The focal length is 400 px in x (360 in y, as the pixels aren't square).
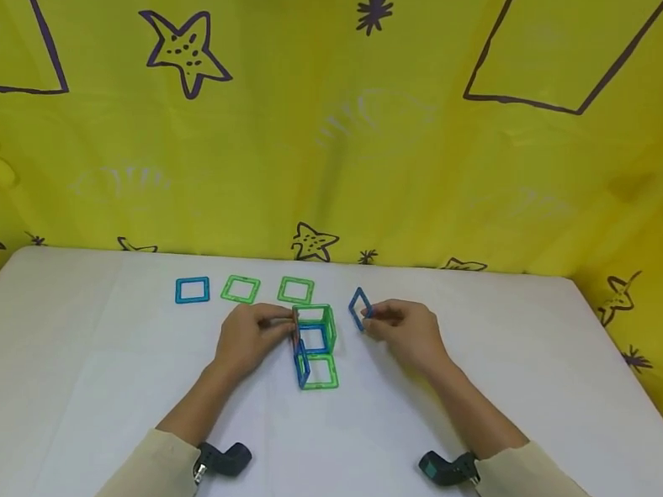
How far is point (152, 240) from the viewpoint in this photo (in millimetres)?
659

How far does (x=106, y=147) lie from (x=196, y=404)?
1.265ft

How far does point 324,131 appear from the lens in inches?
20.02

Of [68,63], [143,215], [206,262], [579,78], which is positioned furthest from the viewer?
[206,262]

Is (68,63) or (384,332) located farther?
(384,332)

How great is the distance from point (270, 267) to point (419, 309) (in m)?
0.272

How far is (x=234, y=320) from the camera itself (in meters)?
0.535

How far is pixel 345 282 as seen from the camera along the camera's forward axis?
2.249ft

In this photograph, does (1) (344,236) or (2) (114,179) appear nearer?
(2) (114,179)

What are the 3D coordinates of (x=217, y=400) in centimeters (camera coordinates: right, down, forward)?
(-13.9, 20.8, 47.6)

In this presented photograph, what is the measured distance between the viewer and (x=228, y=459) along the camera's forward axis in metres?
0.430

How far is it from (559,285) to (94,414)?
0.743 metres

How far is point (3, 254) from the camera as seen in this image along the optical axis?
64.3cm

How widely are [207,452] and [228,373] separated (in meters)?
0.099

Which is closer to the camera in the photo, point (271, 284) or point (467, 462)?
point (467, 462)

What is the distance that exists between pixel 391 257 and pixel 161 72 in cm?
47.9

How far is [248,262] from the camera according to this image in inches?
27.54

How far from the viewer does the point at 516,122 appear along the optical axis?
51.7 centimetres

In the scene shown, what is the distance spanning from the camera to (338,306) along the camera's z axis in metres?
0.645

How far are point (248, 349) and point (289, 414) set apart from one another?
10.5 centimetres

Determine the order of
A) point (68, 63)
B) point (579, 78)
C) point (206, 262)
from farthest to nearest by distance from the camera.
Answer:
1. point (206, 262)
2. point (579, 78)
3. point (68, 63)

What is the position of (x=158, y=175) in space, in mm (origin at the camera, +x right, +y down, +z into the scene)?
(-252, -118, 551)

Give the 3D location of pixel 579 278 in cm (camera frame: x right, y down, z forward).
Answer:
(43.8, 6.0, 78.1)
